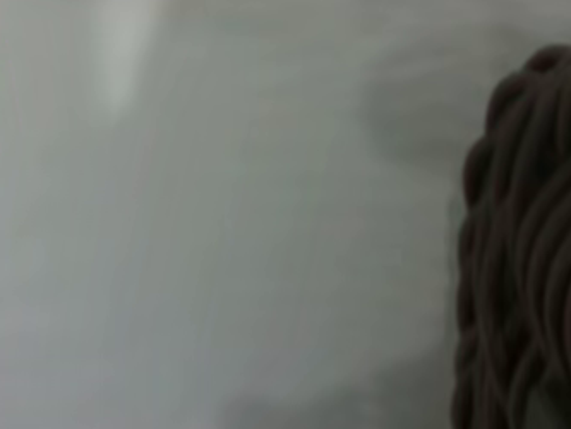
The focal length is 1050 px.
### Depth estimate for the surface at (168, 157), please. Give it in centimetres.
19.3 cm

### Quick one: depth of the surface at (172, 31) in centimetres?
18.9 cm

### How much distance separates the camera from the surface at (299, 84) in centimetres?
19.9 cm

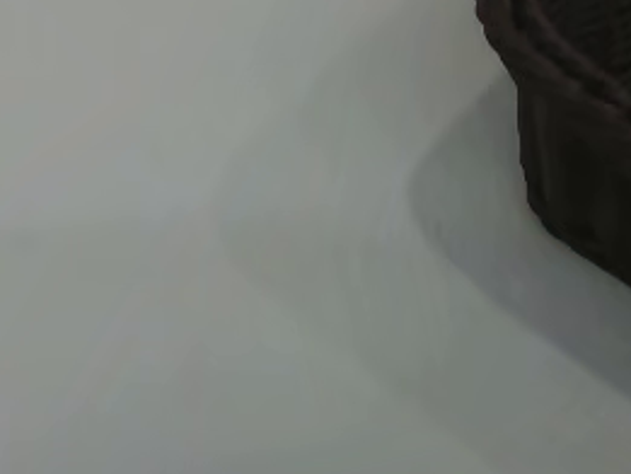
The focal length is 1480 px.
### Depth estimate for the surface at (441, 310), please. Give it in centimetres.
48.7 cm

### Quick one: depth of the surface at (525, 32) in centimetres?
41.8 cm

### How much distance separates the camera from the surface at (472, 56) in centimetres?
54.4 cm

